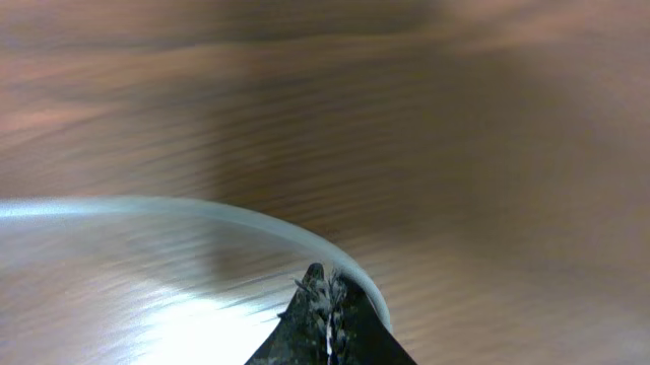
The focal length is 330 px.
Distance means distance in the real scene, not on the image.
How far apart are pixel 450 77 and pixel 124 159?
143mm

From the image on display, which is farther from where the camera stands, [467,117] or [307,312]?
[467,117]

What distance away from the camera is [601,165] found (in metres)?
0.164

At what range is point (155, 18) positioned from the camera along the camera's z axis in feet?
0.426

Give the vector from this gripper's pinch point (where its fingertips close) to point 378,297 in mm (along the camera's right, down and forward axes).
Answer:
(24, 15, 46)

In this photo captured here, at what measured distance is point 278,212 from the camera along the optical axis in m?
0.135

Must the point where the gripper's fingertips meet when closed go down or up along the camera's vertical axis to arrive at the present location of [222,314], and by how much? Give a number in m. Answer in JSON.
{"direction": "down", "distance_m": 0.018}

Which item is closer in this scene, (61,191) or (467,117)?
(61,191)

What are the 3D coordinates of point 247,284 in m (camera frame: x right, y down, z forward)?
(-0.030, 0.041, 0.132)

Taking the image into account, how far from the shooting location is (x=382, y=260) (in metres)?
0.142

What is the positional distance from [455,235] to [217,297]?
0.105 metres

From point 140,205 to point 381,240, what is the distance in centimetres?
9.8

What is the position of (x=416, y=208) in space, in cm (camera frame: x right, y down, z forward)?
(4.2, 1.2, 14.6)

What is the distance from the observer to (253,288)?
132mm

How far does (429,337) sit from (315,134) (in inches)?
4.01

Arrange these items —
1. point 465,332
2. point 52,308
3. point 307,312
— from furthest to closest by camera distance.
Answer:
point 465,332
point 52,308
point 307,312

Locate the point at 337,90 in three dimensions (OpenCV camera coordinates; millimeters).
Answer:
(7, -39, 142)

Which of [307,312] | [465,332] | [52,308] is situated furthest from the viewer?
[465,332]

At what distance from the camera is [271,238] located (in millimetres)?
134

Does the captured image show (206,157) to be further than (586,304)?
No

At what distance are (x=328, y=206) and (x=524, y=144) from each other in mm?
100

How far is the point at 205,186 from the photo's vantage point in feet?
0.429

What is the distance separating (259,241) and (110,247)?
0.056 metres

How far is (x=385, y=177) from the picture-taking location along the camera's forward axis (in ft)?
0.471

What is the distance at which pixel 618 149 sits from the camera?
166 mm

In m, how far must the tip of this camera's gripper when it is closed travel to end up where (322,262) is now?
0.043

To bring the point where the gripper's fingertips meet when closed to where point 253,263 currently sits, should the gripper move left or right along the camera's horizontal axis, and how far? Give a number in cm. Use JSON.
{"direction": "left", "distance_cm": 2.7}
